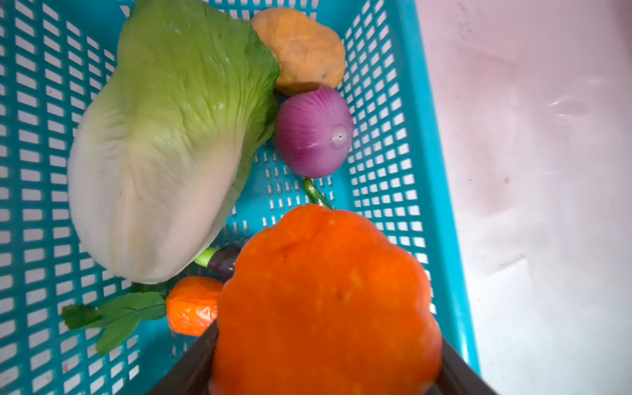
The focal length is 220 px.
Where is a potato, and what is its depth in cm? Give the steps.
Location: (306, 45)
Opposite edges: (276, 57), (337, 35)
Size in the image = sqrt((337 - 276)**2 + (57 - 35)**2) = 65 px
Real size ~ 5.6 cm
Distance from the camera = focal length * real size / size in the image = 220 * 5.6 / 65 = 19.0 cm
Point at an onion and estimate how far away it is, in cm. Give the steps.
Location: (314, 122)
Opposite edges: (276, 146), (352, 122)
Size in the image = sqrt((352 - 276)**2 + (146 - 122)**2) = 80 px
Real size ~ 6.8 cm
Distance from the camera = focal length * real size / size in the image = 220 * 6.8 / 80 = 18.7 cm
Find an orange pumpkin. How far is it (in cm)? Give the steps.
Location: (328, 324)
Opposite edges: (219, 299), (430, 299)
Size in the image = 430 - 219 = 211 px
Real size ~ 6.7 cm
Distance from the camera = focal length * real size / size in the image = 220 * 6.7 / 211 = 7.0 cm
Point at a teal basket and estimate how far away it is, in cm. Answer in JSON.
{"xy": [58, 36], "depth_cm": 15.1}
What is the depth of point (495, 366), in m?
0.257
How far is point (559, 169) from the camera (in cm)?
30.6
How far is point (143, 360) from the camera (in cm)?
18.0
